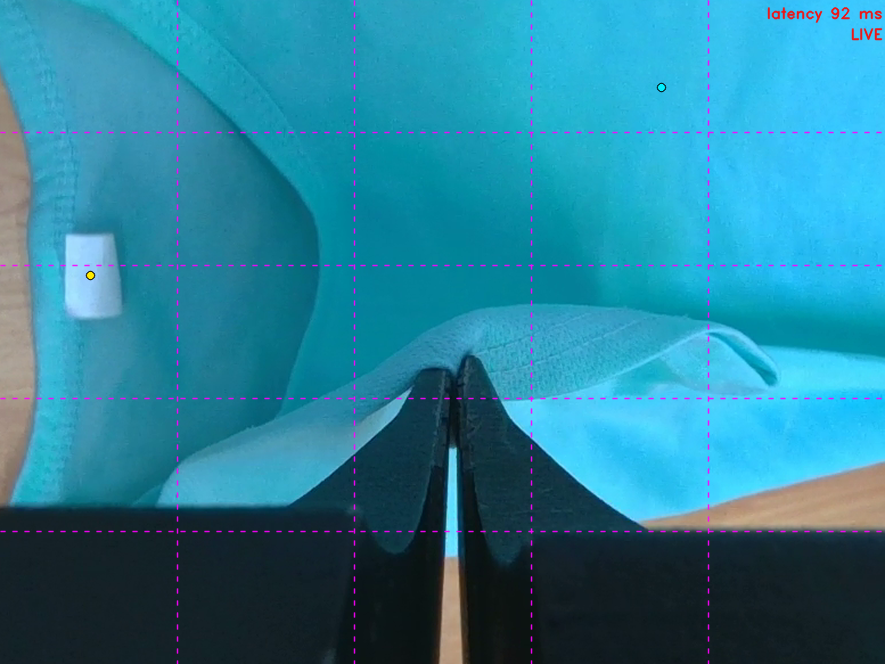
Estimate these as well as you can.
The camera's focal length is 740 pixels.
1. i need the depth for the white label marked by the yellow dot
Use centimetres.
21.5
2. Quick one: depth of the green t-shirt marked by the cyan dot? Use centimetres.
29.2
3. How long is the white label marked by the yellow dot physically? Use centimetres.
2.5
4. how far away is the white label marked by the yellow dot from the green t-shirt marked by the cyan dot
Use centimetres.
21.6
